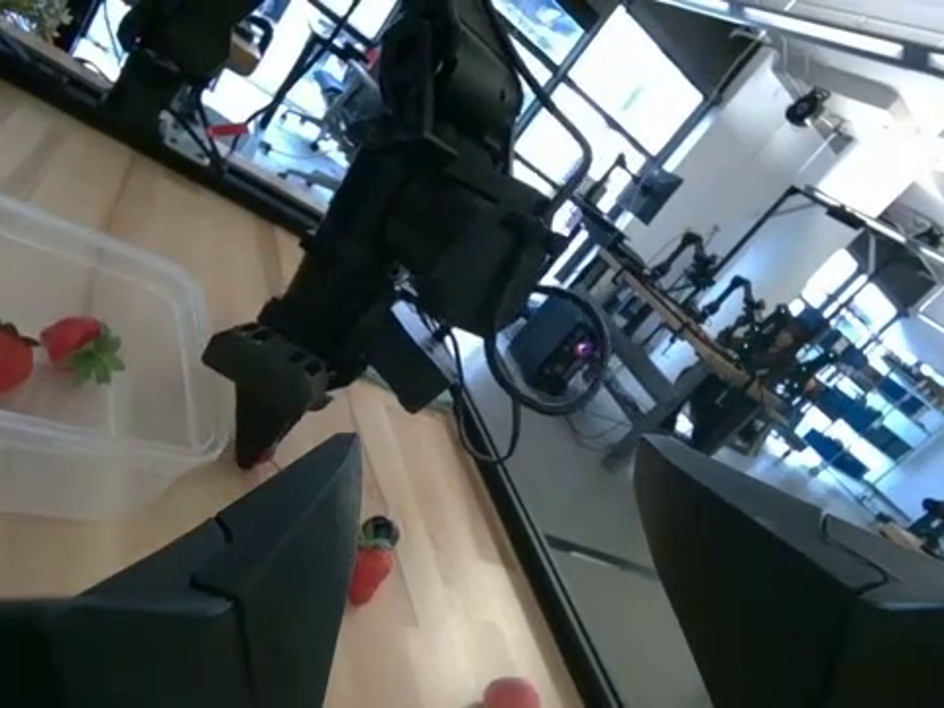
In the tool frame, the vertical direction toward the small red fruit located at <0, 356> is down.
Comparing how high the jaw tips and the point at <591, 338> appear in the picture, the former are lower.
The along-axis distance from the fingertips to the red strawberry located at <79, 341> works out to 24.2 centimetres.
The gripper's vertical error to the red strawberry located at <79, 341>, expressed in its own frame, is 6.3 centimetres down.
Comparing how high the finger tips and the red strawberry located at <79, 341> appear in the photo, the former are lower.
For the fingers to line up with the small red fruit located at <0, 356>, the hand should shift 23.2 centimetres left.
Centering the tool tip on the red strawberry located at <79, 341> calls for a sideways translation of 22.2 centimetres left.
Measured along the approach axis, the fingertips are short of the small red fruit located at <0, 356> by 19.4 centimetres.
